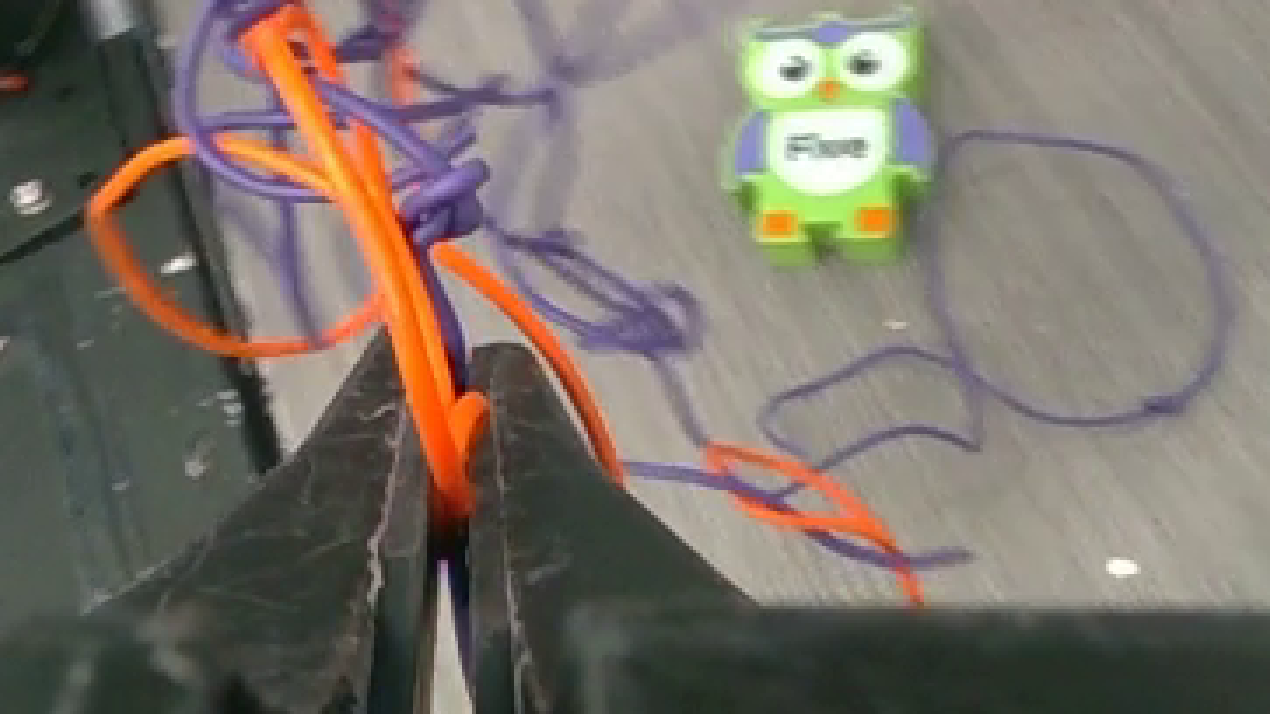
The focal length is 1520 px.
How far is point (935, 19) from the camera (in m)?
0.429
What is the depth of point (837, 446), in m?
0.389
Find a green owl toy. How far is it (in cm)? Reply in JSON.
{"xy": [830, 148], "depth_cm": 40.4}
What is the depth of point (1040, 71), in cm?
41.0
